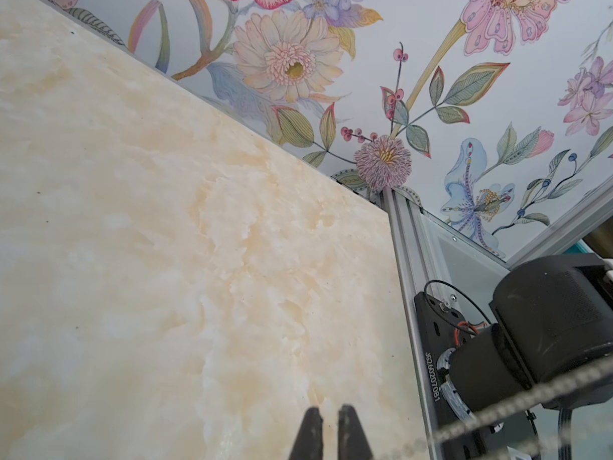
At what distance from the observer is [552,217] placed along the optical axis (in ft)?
1.80

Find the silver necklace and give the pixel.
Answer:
(507, 406)

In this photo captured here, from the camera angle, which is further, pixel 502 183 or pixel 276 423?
pixel 502 183

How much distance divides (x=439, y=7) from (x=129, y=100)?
0.36 m

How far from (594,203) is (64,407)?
678 mm

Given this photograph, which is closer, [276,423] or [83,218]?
[276,423]

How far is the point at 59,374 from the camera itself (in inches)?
6.56

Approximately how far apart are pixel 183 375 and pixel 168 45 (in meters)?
0.41

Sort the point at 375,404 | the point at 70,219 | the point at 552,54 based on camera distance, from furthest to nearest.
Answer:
the point at 552,54, the point at 375,404, the point at 70,219

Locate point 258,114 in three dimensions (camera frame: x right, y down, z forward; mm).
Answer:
(-66, -156, 497)

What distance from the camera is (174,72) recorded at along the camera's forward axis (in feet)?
1.57

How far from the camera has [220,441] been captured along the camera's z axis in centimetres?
18.0

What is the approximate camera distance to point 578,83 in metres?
0.43

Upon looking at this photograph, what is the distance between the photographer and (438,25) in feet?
1.35

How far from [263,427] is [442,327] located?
8.68 inches

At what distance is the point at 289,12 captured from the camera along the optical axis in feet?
1.38

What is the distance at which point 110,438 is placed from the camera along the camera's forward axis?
16.0 centimetres

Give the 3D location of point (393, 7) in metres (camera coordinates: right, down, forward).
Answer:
(0.107, -0.252, 0.406)
